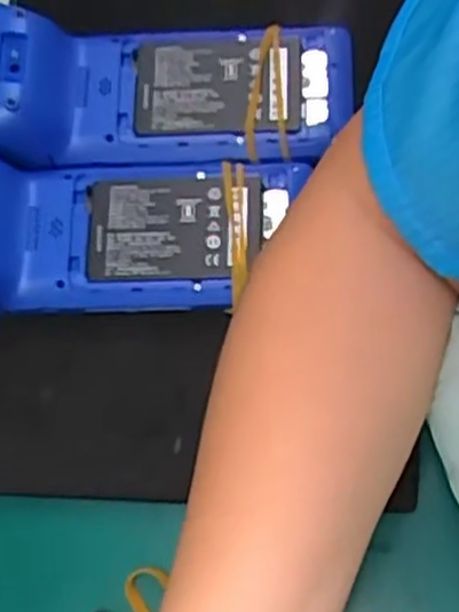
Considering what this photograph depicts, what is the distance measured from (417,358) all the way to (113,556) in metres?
0.20

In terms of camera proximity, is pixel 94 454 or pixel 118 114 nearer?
pixel 94 454

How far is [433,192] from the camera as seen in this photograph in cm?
30.1

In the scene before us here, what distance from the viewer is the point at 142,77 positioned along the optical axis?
1.591 ft

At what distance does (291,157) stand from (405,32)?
0.439 feet

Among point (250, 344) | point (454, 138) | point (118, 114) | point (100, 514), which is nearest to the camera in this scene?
point (454, 138)

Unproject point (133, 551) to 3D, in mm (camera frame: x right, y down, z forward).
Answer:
(-49, 126, 411)

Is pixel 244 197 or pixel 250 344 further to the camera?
pixel 244 197

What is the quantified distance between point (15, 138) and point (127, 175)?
0.191 ft

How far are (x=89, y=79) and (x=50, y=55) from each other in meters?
0.02

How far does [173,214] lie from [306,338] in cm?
15.2

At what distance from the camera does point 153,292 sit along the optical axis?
0.43m

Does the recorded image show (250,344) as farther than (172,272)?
No

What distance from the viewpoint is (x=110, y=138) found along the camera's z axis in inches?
18.28

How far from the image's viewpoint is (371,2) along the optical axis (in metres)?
0.56

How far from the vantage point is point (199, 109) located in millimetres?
463

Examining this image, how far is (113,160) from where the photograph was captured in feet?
1.52

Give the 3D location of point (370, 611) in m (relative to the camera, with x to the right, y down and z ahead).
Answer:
(0.069, 0.151, 0.385)

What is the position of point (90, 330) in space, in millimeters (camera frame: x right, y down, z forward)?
(-73, 14, 448)

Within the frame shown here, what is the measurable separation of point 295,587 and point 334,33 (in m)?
0.32

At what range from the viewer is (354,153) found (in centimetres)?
34.8

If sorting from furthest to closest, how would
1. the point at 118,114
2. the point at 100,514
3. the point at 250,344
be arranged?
the point at 118,114 > the point at 100,514 > the point at 250,344

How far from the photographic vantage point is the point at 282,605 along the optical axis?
0.28 metres
